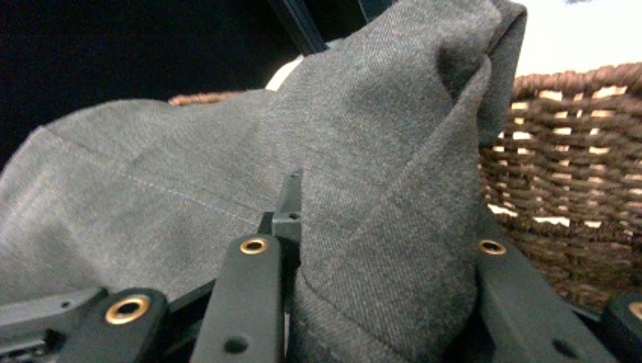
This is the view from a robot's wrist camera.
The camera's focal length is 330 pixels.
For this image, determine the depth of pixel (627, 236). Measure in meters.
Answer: 0.173
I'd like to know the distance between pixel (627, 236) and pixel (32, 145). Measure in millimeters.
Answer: 310
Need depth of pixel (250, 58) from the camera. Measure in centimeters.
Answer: 130.6
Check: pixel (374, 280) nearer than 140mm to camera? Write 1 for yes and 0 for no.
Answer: 1
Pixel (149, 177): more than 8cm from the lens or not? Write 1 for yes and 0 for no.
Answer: 1
